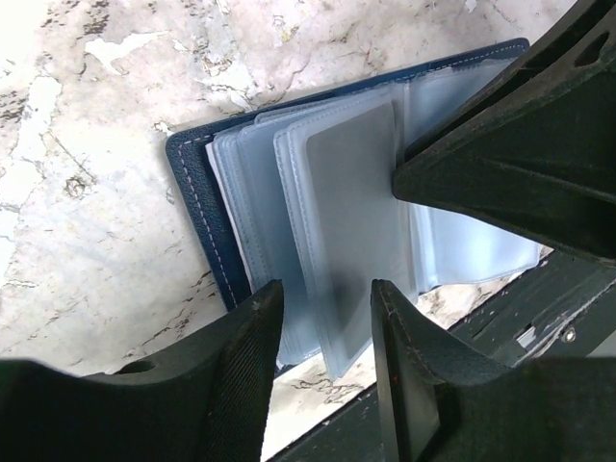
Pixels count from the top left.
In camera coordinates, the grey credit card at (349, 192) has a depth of 14.4 centimeters.
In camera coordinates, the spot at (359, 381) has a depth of 20.5 centimeters.
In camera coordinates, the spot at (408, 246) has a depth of 17.9 centimeters.
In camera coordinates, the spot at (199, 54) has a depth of 12.7 centimeters.
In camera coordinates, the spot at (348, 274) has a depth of 15.2 centimeters.
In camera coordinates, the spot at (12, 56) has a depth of 11.0 centimeters.
